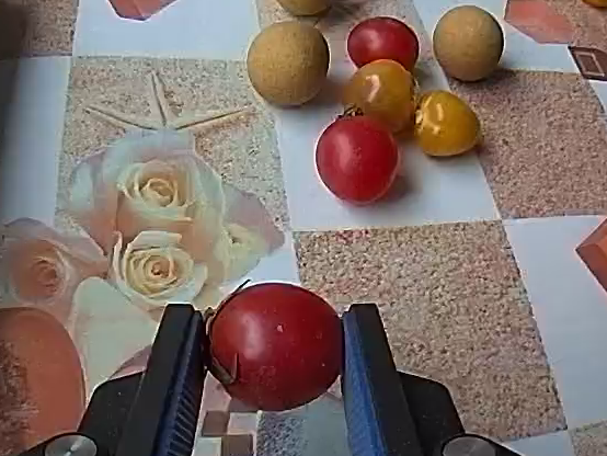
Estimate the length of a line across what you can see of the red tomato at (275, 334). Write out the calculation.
Physical size: about 2.2 cm
Edge pixels: (273, 411), (277, 283)
Size in pixels = sqrt((277 - 273)^2 + (411 - 283)^2) = 128 px
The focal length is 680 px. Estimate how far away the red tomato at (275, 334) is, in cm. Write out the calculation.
Depth = focal length * physical size / size in pixels = 680 * 2.2 / 128 = 11.7 cm
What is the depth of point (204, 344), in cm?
11.4
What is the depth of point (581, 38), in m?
0.262
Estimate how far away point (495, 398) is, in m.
0.156
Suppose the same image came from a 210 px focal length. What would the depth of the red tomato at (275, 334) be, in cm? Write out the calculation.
Depth = focal length * physical size / size in pixels = 210 * 2.2 / 128 = 3.6 cm
